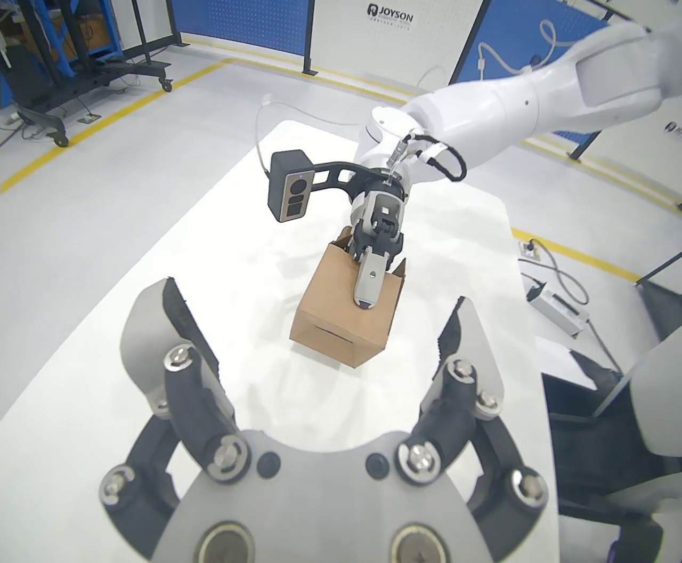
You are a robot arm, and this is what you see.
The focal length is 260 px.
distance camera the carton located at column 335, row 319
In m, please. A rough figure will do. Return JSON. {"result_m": 0.2}
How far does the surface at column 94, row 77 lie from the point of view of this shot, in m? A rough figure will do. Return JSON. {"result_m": 1.6}
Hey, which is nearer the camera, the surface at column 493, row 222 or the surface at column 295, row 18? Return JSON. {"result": "surface at column 493, row 222"}
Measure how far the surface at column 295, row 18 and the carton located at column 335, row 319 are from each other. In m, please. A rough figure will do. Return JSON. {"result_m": 3.4}
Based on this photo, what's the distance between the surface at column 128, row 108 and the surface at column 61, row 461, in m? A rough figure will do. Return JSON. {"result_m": 2.4}
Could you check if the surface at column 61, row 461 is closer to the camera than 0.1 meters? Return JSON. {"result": false}
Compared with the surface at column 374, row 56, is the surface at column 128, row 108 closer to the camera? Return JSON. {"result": true}
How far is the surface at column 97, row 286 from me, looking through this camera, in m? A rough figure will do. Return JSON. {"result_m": 1.0}
